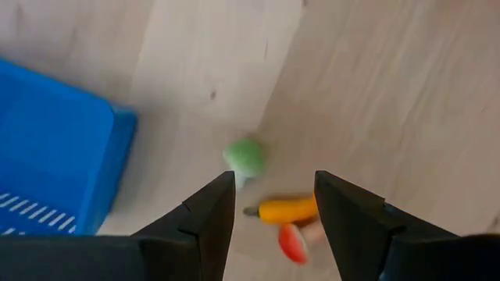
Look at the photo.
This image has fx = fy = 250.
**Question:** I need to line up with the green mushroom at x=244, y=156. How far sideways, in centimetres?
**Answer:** left 1.5 centimetres

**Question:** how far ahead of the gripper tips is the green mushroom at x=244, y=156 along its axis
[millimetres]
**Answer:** 46 millimetres

